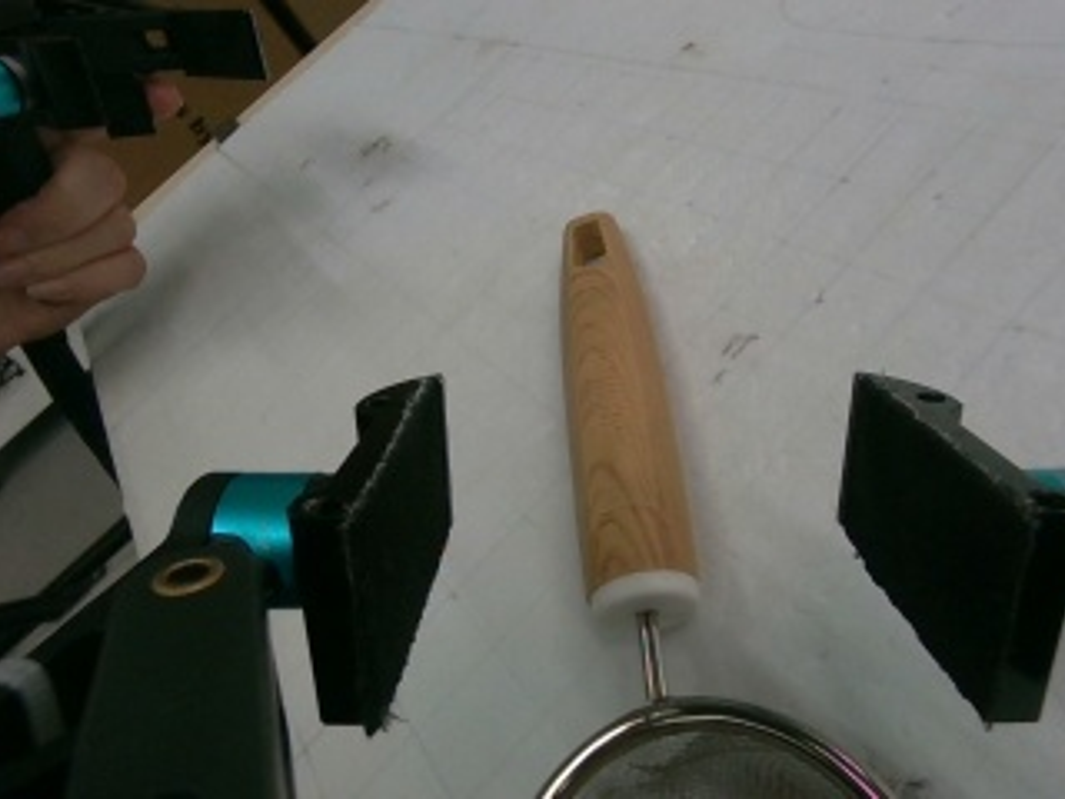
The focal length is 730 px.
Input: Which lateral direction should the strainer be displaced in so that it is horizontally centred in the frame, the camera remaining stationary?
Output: left
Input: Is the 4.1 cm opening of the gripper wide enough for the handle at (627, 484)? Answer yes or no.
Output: yes
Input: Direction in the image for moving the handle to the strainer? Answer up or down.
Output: down
